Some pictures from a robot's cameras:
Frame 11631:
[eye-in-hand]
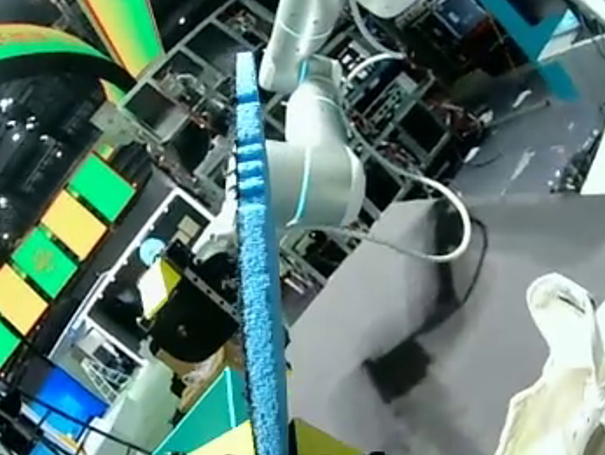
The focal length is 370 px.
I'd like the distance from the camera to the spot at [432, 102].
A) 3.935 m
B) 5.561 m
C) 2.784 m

C

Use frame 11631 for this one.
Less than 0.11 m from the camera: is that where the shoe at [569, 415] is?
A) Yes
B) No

B

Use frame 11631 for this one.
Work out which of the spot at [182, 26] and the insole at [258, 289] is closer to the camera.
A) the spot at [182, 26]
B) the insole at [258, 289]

B

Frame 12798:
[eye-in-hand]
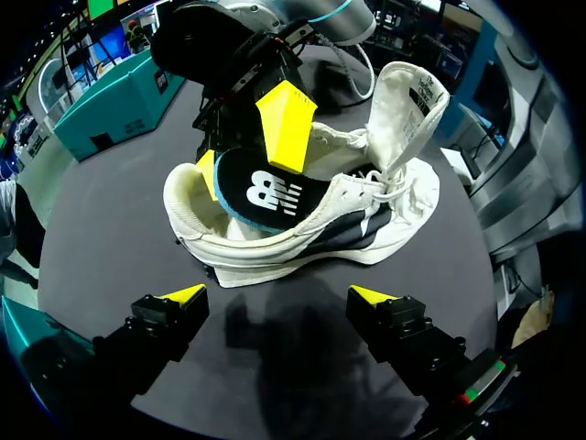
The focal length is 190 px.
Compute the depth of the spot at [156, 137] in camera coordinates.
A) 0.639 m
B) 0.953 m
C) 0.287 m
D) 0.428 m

C

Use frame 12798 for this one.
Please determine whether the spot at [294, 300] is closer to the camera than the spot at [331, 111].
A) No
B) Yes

B

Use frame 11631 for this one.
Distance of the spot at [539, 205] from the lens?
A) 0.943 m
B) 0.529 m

B

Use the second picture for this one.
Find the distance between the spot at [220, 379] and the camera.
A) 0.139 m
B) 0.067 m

A

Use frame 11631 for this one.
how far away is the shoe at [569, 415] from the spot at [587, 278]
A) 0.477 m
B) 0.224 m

B

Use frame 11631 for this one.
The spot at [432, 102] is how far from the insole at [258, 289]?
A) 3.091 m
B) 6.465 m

A

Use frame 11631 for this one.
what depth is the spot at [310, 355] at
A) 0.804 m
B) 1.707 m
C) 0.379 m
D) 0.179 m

A

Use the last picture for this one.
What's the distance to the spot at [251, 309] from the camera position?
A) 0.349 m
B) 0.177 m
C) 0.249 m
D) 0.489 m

B

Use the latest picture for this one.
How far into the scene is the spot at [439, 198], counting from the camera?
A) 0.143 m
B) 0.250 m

B

